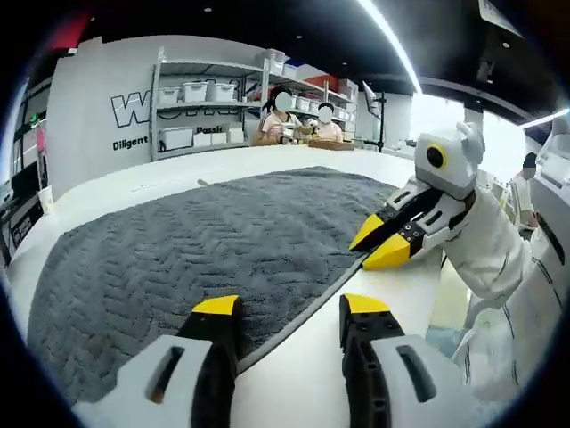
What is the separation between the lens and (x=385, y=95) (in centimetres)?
436.2

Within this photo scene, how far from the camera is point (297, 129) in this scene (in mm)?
1546

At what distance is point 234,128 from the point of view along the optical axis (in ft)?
8.05

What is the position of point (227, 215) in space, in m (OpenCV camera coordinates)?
(-0.085, 0.002, 0.252)

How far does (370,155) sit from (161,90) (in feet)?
7.49

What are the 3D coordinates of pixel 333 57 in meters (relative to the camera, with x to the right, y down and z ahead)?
(0.982, -3.431, 2.997)

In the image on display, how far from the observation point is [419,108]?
3803 mm

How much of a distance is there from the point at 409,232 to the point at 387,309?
101 millimetres

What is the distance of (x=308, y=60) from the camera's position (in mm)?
3217

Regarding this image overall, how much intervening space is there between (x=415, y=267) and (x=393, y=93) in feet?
20.25

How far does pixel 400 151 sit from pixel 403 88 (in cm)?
291.5

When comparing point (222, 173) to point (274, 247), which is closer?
point (274, 247)

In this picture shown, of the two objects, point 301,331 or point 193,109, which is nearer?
point 301,331

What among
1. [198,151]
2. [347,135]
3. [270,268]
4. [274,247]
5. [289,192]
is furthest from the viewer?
[347,135]

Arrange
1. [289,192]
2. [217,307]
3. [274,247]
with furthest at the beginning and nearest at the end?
[289,192] > [274,247] > [217,307]

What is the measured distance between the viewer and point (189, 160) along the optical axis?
75.0 centimetres

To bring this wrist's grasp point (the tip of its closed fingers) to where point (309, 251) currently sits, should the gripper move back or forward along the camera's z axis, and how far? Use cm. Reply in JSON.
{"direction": "forward", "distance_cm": 6.1}

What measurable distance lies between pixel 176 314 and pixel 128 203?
12.71 inches

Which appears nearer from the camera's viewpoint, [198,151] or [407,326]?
[407,326]

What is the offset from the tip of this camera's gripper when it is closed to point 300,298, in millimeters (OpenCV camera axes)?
(11, 13, 7)

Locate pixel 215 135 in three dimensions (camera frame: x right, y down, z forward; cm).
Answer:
(-99.4, -107.1, 227.7)

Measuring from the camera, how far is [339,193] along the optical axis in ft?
1.17

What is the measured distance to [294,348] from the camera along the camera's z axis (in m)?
0.10

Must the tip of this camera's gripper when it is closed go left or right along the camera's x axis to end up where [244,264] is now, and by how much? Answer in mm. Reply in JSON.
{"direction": "left", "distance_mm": 38}

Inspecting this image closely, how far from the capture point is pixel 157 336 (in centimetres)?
8.2

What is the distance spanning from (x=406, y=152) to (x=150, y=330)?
3.77 meters

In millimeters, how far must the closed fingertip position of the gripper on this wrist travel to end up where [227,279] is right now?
53
